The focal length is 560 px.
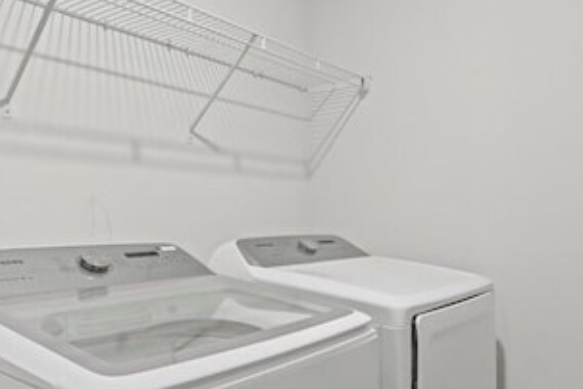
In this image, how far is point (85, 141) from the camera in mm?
1800

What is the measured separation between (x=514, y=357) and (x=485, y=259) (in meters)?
0.40

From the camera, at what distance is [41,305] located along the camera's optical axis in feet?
4.04

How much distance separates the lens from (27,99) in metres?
1.66

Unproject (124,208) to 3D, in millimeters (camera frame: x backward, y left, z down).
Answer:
(-1891, 559, 52)

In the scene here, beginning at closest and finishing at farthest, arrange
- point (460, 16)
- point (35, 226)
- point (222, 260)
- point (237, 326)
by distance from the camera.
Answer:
point (237, 326) → point (35, 226) → point (222, 260) → point (460, 16)

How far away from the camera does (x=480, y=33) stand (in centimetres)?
229

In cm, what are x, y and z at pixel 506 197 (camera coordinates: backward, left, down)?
(-219, -86, 1)

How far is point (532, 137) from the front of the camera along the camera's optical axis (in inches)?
84.2

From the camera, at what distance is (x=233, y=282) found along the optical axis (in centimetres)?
164

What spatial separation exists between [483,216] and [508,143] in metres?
0.31

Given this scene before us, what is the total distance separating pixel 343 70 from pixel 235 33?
0.51m

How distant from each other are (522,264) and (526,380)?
1.49 feet

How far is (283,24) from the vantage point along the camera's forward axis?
2669 mm

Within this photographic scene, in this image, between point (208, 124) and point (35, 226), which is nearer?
point (35, 226)

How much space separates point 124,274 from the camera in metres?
1.55

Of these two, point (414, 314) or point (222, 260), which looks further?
point (222, 260)

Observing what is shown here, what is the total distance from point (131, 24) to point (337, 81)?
3.54 feet

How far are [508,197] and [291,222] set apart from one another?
991 millimetres

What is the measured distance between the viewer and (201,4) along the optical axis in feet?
7.26

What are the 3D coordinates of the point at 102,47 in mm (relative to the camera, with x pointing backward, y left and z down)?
(-1858, 611, -476)

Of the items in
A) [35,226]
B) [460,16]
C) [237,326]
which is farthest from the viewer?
[460,16]

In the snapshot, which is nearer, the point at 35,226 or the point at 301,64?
the point at 35,226
